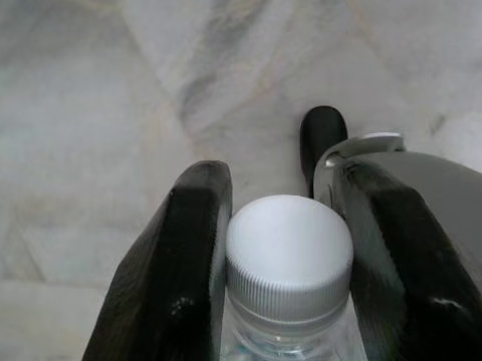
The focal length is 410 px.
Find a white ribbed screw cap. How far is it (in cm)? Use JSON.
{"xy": [290, 252], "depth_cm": 8.3}
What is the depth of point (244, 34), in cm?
63.5
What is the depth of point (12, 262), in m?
0.674
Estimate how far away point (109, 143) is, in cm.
65.6
